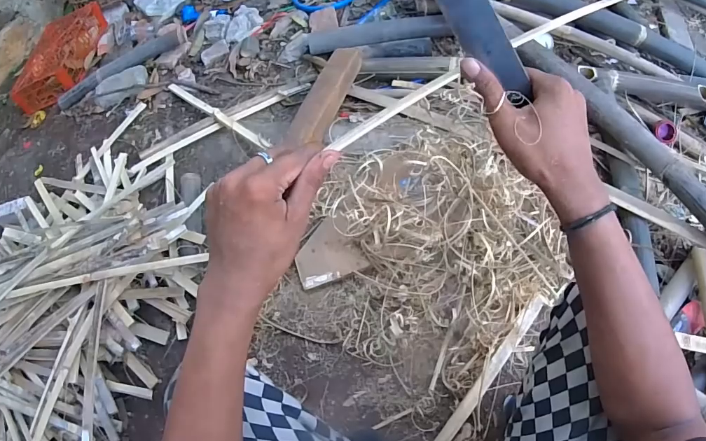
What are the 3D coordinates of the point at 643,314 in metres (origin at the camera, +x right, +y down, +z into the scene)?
(0.236, 0.072, 0.288)

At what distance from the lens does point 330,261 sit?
79.8 centimetres

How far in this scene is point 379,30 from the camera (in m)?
1.076

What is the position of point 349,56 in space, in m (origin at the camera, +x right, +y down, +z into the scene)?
(-0.017, -0.382, 0.956)

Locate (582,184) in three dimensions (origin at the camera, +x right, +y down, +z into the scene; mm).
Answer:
(176, -32, 301)

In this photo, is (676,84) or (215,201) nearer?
(215,201)

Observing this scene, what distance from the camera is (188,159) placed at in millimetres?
982

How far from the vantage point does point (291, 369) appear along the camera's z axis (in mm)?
734

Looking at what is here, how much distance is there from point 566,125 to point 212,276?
0.993ft

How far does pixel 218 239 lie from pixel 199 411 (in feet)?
0.458

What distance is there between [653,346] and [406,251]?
1.629 ft

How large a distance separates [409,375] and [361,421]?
11.5 cm

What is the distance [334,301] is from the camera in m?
0.772

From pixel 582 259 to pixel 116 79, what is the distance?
1.352 metres

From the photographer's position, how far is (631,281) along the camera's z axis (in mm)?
295

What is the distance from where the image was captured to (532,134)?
307 millimetres

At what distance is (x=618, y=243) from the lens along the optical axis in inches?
11.69

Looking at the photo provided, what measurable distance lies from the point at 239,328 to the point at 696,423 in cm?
40.8

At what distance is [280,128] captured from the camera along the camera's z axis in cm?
98.9
